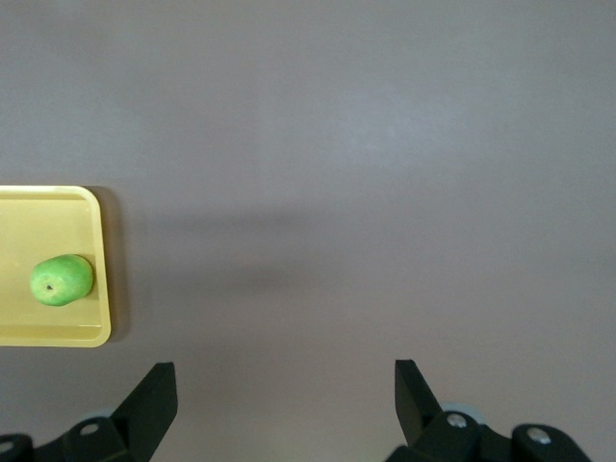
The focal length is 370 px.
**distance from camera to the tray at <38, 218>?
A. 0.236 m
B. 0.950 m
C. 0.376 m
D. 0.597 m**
D

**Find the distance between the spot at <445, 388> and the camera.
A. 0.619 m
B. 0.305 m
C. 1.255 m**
A

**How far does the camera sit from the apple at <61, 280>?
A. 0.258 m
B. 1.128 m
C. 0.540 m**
C

